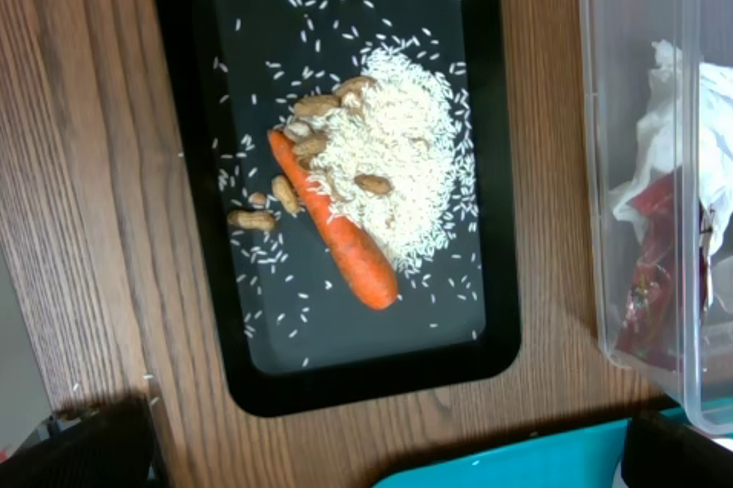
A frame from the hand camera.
Determine whether the gripper is lined up with the carrot at (x=365, y=269) to a tolerance of 0.04 m.
no
Where does the black tray at (x=443, y=338) sit, left or right, with respect to the gripper?
right
How far off is the teal tray at (x=535, y=482) from the hand's fingertips in metres? Just the number.
0.349
how far ahead along the gripper direction is the carrot at (x=365, y=269)
Give it in metres. Just the number.
0.205
